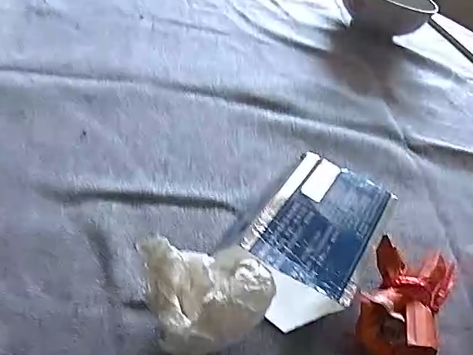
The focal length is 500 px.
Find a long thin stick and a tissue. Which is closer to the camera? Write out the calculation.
Long thin stick: pixel (467, 51), depth: about 59.4 cm
Tissue: pixel (209, 302), depth: about 19.1 cm
Depths: 19.1 < 59.4
Closer to the camera: tissue
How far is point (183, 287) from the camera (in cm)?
20.1
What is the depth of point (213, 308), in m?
0.191
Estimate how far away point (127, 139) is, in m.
0.291
